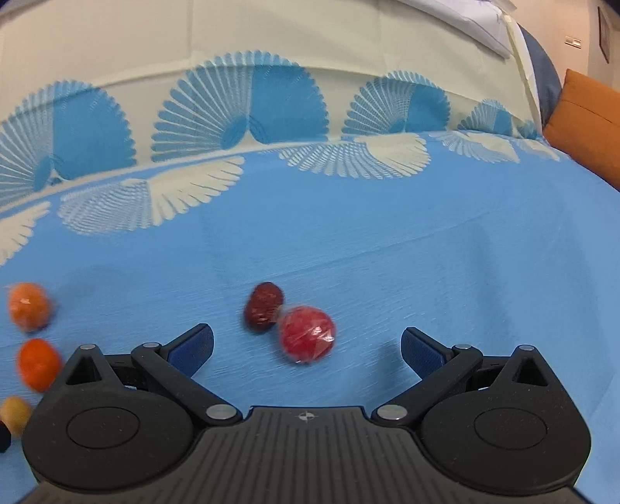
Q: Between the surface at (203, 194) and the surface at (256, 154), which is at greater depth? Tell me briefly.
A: The surface at (256, 154) is the more distant one.
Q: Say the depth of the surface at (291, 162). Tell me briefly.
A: Roughly 35.8 cm.
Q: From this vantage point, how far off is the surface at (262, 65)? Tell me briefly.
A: 34.5 cm.
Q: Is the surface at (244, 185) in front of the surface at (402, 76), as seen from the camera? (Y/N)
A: Y
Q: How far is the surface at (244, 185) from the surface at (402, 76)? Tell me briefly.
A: About 37.1 cm apart.
